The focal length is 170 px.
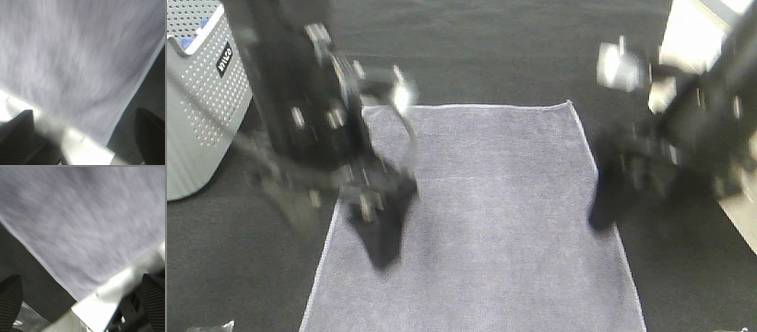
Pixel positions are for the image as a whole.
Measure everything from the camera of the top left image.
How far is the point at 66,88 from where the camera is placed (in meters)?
0.271

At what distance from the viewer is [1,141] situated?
79 millimetres

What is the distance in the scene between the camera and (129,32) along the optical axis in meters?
0.208

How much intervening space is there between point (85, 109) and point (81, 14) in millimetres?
142

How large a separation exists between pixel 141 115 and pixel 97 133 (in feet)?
0.629

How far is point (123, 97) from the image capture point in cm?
24.5

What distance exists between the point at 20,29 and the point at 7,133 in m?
0.211

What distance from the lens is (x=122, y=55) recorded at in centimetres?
22.2

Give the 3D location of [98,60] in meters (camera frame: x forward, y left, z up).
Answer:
(0.235, -0.022, 0.031)

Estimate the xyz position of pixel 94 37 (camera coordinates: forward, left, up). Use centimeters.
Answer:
(22.4, -1.6, 6.0)

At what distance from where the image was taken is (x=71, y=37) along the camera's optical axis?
23.6 centimetres

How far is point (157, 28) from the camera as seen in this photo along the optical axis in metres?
0.196

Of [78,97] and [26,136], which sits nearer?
[26,136]

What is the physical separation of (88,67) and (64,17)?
0.246ft

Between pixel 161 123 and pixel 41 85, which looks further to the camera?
pixel 41 85

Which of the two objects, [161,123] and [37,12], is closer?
[161,123]

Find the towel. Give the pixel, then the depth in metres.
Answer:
[76,51], 0.241 metres

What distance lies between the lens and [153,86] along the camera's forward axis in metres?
0.225
